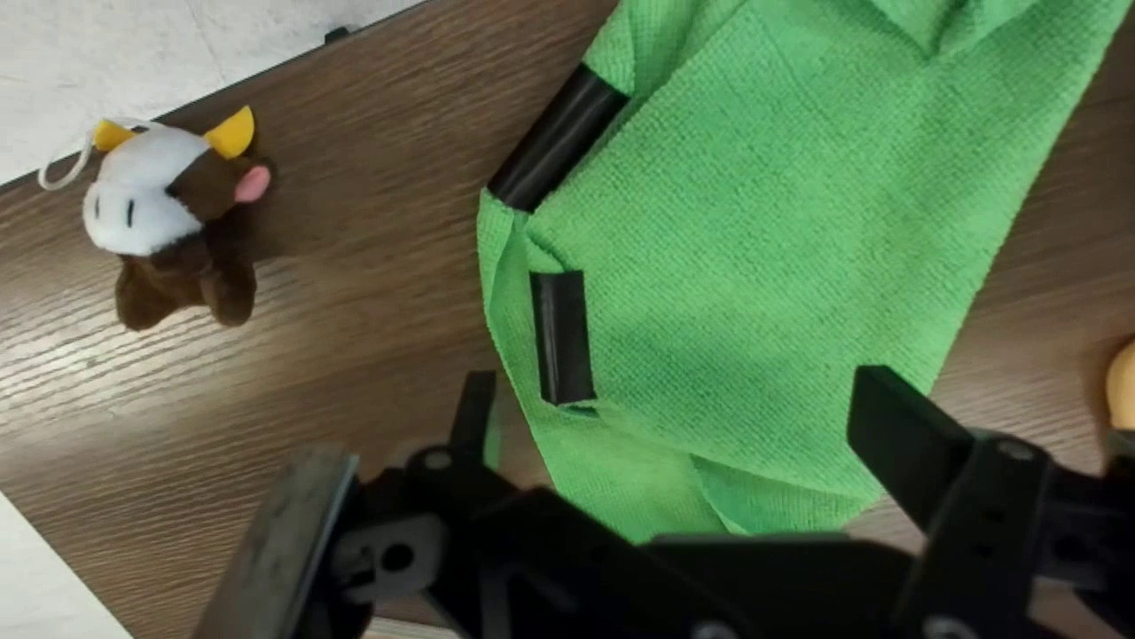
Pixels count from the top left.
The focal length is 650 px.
Operator: Assuming the axes x right, y down, z forward, what is the location of the black strip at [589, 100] in inches relative to the camera?
Robot: (0.2, -2.6, 7.6)
Operator: Please provide the camera-relative position of the plush toy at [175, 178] as an (x, y, z) triple in inches, using the convention x right, y down, z forward.
Robot: (-4.7, -1.7, 7.8)
